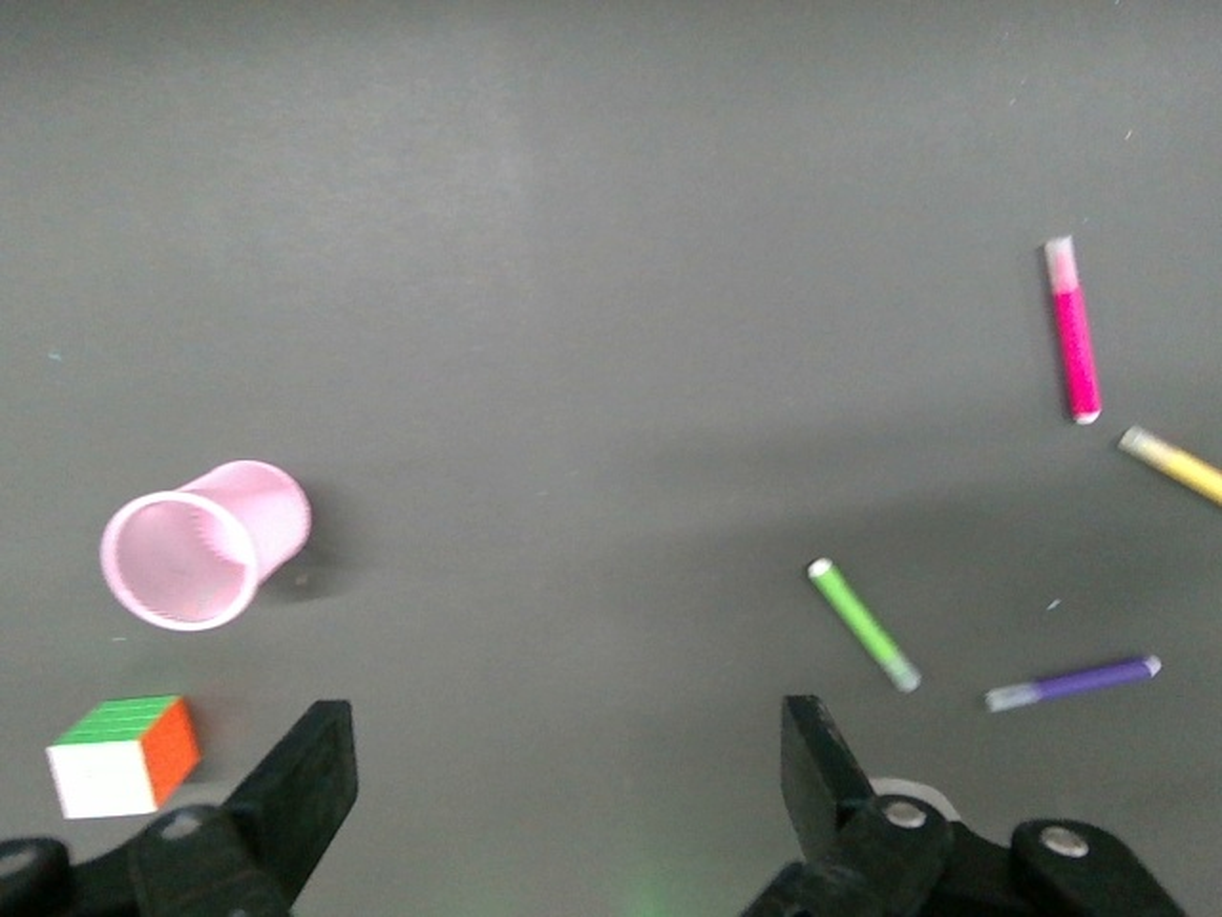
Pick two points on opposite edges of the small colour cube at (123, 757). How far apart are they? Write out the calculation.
Real size ≈ 8.8 cm
Opposite edges: (110, 702), (137, 813)
Size in the image = √((137 − 110)² + (813 − 702)²) = 114 px
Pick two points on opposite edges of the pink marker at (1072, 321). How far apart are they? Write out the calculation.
Real size ≈ 13.2 cm
Opposite edges: (1059, 239), (1088, 422)
Size in the image = √((1088 − 1059)² + (422 − 239)²) = 185 px
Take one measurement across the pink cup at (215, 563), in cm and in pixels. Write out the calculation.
Real size ≈ 8.6 cm
Opposite edges: (185, 486), (236, 615)
Size in the image = √((236 − 185)² + (615 − 486)²) = 139 px
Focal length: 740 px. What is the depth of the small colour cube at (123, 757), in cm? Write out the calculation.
Distance from the camera = focal length × real size ÷ size in the image = 740 × 8.8 ÷ 114 = 57.1 cm
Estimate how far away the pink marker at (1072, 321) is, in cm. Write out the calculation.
Distance from the camera = focal length × real size ÷ size in the image = 740 × 13.2 ÷ 185 = 52.8 cm
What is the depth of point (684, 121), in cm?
48.5
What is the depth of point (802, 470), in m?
0.55
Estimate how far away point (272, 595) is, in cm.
55.9
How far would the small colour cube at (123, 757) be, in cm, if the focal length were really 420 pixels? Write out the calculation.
Distance from the camera = focal length × real size ÷ size in the image = 420 × 8.8 ÷ 114 = 32.4 cm
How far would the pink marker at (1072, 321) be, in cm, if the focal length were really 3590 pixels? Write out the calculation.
Distance from the camera = focal length × real size ÷ size in the image = 3590 × 13.2 ÷ 185 = 256.2 cm
